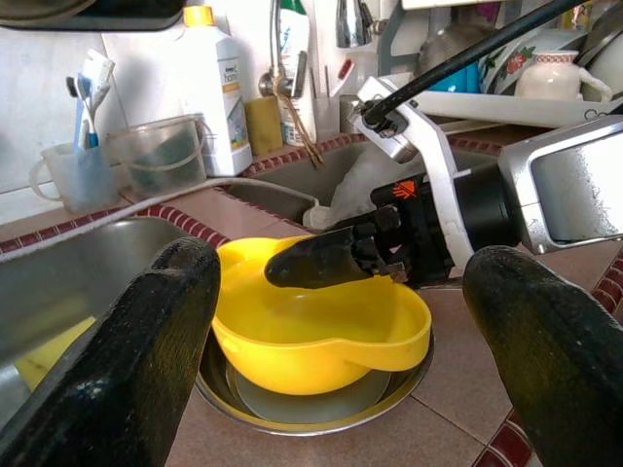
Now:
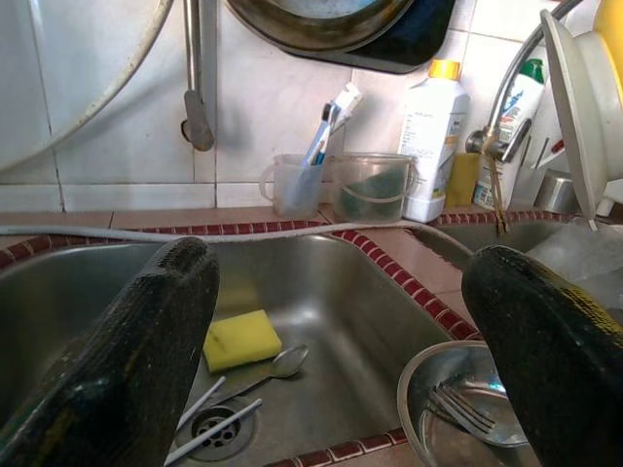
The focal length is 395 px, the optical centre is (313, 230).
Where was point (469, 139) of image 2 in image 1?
[261, 83]
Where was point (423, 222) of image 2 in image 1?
[233, 175]
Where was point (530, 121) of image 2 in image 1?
[304, 53]
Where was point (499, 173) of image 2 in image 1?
[297, 109]
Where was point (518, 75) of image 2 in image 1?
[281, 10]
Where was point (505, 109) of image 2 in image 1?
[282, 46]
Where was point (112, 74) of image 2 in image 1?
out of view
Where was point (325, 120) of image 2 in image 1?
[76, 96]
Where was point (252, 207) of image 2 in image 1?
[40, 214]
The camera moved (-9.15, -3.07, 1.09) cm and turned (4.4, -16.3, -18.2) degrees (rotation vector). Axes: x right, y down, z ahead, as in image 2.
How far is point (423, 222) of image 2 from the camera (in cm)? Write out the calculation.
In image 1: (233, 175)
Lens distortion: small
Corrected for the turn = (233, 175) rotated by (-4.4, 16.3, 18.2) degrees = (361, 202)
Parallax in x = 361 − 423 = -62 px
Pixels from centre = 361 − 313 = 48 px
Depth = (focal length × move right − pixels from centre × move ahead) ÷ parallax = (395 × (-9.15) − 48 × 1.09) ÷ (-62) = (-3614.25 − 52.32) ÷ (-62) = -3666.57 ÷ (-62) = 59.1 cm
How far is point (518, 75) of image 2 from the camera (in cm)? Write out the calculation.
In image 1: (281, 10)
Lens distortion: small
Corrected for the turn = (281, 10) rotated by (-4.4, 16.3, 18.2) degrees = (458, 59)
Parallax in x = 458 − 518 = -60 px
Pixels from centre = 458 − 313 = 145 px
Depth = (focal length × move right − pixels from centre × move ahead) ÷ parallax = (395 × (-9.15) − 145 × 1.09) ÷ (-60) = (-3614.25 − 158.05) ÷ (-60) = -3772.3 ÷ (-60) = 62.9 cm
